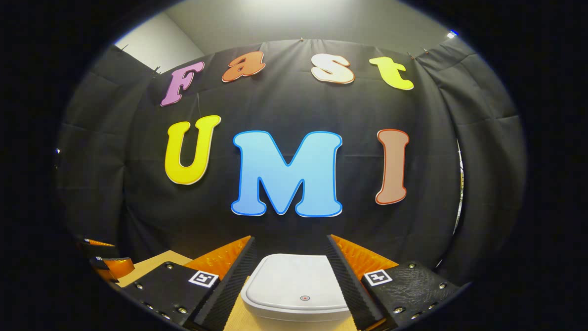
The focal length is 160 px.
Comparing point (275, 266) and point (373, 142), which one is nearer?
point (275, 266)

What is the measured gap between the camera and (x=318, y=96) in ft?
1.718

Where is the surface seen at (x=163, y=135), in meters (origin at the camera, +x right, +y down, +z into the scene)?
(-0.595, -0.166, 0.522)

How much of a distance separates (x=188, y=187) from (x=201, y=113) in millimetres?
340

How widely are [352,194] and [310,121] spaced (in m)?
0.301

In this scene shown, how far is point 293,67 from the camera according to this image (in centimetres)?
56.0

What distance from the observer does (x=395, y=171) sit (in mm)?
479

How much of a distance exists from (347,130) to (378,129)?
0.406 feet

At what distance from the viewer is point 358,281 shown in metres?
0.060

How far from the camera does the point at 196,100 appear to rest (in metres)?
0.548

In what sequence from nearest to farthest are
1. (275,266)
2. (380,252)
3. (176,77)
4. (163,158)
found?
(275,266) < (380,252) < (163,158) < (176,77)

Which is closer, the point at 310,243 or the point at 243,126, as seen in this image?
the point at 310,243

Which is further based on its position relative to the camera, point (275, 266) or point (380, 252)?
point (380, 252)

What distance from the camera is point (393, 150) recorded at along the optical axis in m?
0.481

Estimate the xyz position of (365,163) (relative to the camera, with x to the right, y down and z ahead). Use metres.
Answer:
(0.235, -0.009, 0.481)

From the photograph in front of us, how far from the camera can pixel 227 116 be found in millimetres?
522

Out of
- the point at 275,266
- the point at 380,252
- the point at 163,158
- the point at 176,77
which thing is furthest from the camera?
the point at 176,77

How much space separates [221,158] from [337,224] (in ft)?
1.517

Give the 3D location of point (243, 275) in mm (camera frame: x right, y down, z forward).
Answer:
(-37, 92, 85)

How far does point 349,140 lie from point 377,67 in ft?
1.703

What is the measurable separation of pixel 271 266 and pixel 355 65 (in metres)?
0.905

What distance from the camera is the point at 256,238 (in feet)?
1.523

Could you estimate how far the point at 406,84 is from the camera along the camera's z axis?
0.516 m
